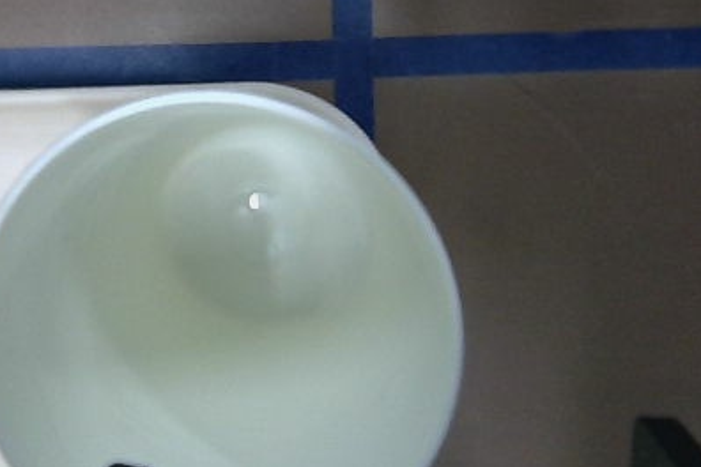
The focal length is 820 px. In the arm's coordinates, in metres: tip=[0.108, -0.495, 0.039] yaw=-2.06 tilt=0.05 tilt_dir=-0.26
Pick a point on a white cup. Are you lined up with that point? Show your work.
White cup: pixel (215, 296)
Where the gripper would land: (392, 435)
Offset right in the picture ≈ -0.041 m
Offset up in the picture ≈ 0.017 m
Picture right, in the arm's axes = (cos(yaw), sin(yaw)) = (cos(-2.06), sin(-2.06)) = (-0.470, -0.883)
Picture up, in the arm's axes = (-sin(yaw), cos(yaw)) = (0.883, -0.470)
Move = offset right × picture right + offset up × picture up = -0.041 × (-0.470, -0.883) + 0.017 × (0.883, -0.470) = (0.034, 0.028) m
New position = tip + move = (0.108, -0.495) + (0.034, 0.028) = (0.142, -0.467) m
Distance to move = √(0.034² + 0.028²) = 0.044 m
Lined up (within 0.02 m)? 0.044 ≥ 0.02, so no
